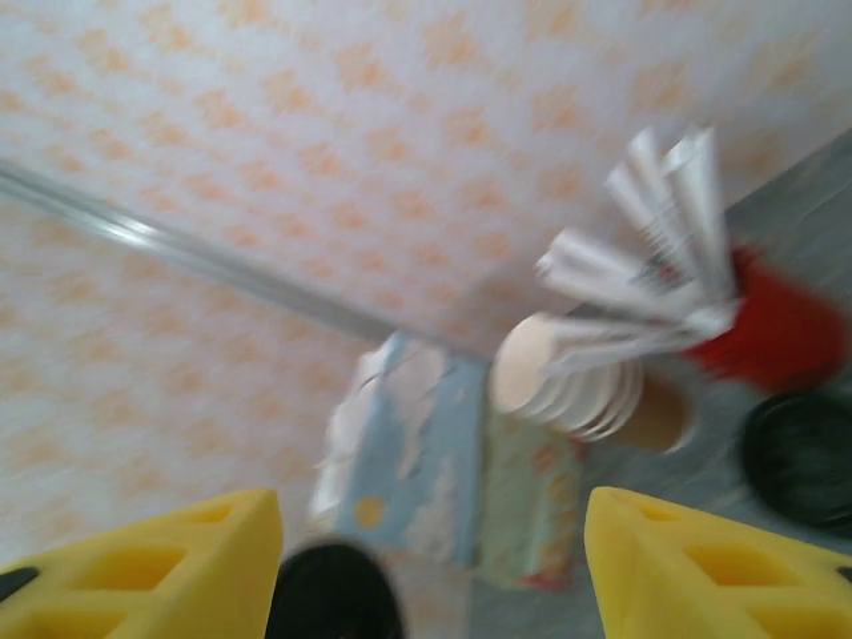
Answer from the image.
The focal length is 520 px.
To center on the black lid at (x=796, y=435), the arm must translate right.
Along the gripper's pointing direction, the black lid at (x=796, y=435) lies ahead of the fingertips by 21.7 centimetres.
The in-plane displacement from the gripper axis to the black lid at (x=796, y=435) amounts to 25.3 centimetres right and 16.0 centimetres down.
